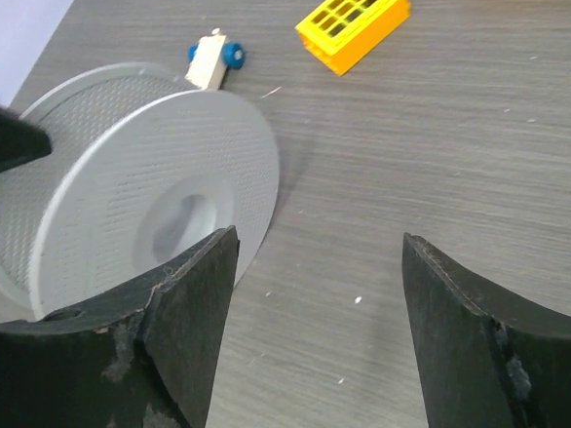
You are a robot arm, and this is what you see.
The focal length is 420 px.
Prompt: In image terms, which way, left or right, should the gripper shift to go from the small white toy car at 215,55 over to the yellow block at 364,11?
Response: Right

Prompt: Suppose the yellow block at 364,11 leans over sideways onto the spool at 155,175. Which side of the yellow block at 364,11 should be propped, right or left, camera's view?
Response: Left

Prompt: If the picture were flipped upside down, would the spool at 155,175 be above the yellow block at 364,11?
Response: Yes

